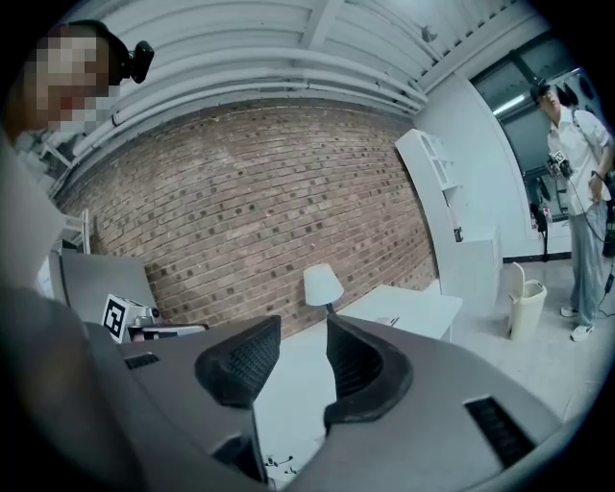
Q1. Tell me how far into the scene pixel column 227, row 184 sits, measured from the camera.
a. 172.6 centimetres
b. 78.8 centimetres
A1. b. 78.8 centimetres

Q2. Tell me how far into the scene pixel column 304, row 307 sits, measured from the camera.
a. 41.5 centimetres
b. 9.7 centimetres
c. 86.0 centimetres
d. 20.1 centimetres
A2. c. 86.0 centimetres

Q3. Is pixel column 194, row 195 or pixel column 379, row 235 the nearer one?
a. pixel column 379, row 235
b. pixel column 194, row 195
A3. b. pixel column 194, row 195

Q4. Farther one, pixel column 193, row 321 or pixel column 426, row 215?
a. pixel column 193, row 321
b. pixel column 426, row 215
A4. b. pixel column 426, row 215

Q5. I want to know how far pixel column 354, row 268 is from the camera.
a. 439.7 centimetres
b. 208.1 centimetres
c. 98.5 centimetres
d. 46.6 centimetres
A5. c. 98.5 centimetres

